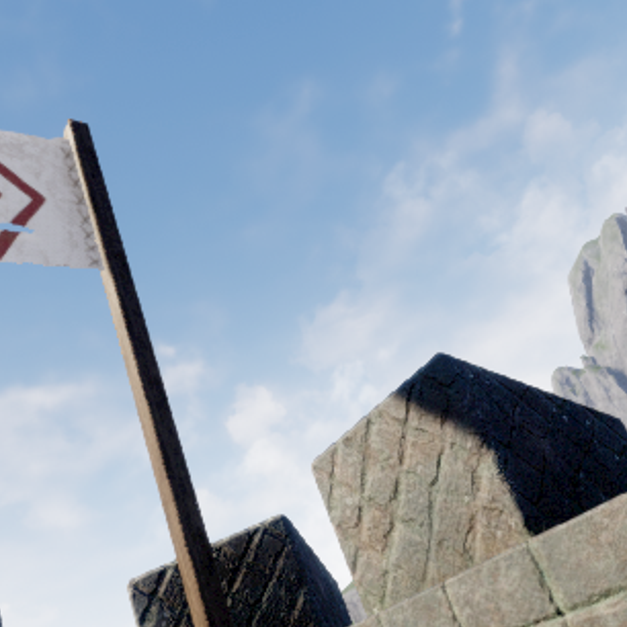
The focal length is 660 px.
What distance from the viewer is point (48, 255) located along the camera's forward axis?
201 inches

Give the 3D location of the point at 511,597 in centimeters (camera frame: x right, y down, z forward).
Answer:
(80, 115, 255)

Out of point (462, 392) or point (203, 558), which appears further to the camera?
point (203, 558)

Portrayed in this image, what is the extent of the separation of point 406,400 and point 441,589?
0.95 m

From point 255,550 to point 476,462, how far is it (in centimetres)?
252

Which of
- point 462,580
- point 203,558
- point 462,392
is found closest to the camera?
point 462,580

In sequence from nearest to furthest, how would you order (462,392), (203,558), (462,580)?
(462,580), (462,392), (203,558)

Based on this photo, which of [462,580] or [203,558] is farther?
[203,558]

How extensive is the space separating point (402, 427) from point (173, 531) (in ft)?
6.19

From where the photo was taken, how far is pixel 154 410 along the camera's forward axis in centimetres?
469

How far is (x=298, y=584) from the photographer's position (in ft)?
15.7

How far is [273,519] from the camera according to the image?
198 inches

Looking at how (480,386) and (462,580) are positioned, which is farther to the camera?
(480,386)

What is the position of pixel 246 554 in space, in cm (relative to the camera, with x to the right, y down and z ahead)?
(-50, 186, 495)

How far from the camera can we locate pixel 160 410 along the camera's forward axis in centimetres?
471

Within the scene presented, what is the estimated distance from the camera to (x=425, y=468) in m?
3.30

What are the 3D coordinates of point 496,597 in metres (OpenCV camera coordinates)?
(0.75, 1.17, 2.60)

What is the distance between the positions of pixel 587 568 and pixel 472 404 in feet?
3.19

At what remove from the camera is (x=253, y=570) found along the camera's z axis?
4889 millimetres

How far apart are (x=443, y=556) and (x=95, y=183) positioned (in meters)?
4.22

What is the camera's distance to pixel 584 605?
2.30m

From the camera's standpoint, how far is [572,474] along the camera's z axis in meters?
3.17

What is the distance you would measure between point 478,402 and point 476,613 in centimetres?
95
